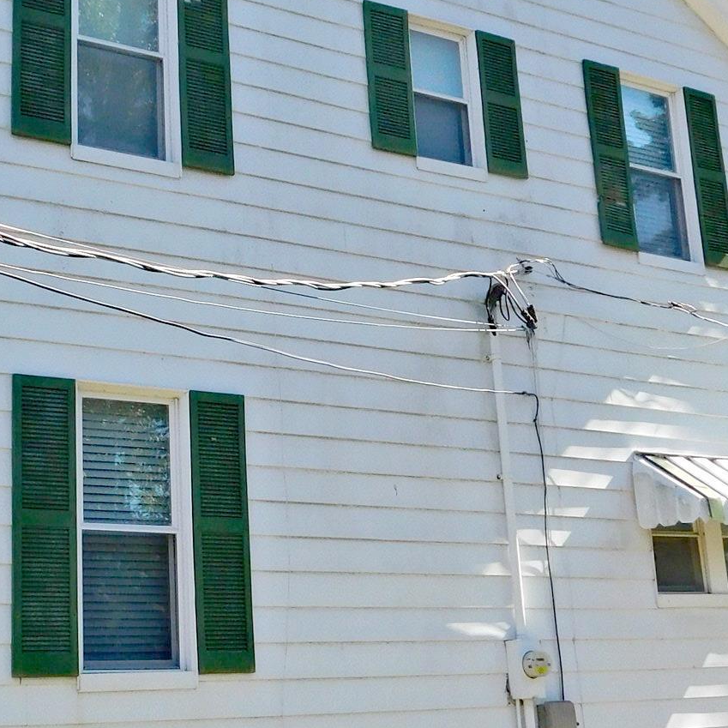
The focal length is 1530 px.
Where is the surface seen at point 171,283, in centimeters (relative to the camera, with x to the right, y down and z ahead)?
(-119, -50, 941)

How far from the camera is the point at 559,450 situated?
36.9ft

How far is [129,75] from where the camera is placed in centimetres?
974

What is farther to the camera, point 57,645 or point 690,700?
point 690,700

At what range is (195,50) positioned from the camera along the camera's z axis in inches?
391

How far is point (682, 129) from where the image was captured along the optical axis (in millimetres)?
13293

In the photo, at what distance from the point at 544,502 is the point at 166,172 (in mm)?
3617

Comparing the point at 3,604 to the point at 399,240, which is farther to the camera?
the point at 399,240

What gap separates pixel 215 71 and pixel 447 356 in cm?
256

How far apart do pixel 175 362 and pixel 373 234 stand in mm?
2020

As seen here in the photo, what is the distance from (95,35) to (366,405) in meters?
3.01

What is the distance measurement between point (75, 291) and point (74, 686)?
7.41 ft

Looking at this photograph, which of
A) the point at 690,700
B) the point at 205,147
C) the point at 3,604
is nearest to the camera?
the point at 3,604

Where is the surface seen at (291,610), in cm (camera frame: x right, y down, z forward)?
(-45, 149, 944)

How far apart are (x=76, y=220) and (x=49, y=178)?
302mm

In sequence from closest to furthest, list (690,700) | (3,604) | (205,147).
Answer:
(3,604), (205,147), (690,700)

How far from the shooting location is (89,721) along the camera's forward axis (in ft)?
27.6

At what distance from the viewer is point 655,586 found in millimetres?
11643

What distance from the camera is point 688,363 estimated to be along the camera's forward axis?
1254cm

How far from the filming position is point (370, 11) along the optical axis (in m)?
11.1

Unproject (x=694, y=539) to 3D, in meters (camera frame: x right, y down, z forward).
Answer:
(2.58, 1.36, 12.26)

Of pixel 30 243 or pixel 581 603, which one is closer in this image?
pixel 30 243

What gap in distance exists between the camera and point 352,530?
9873 mm
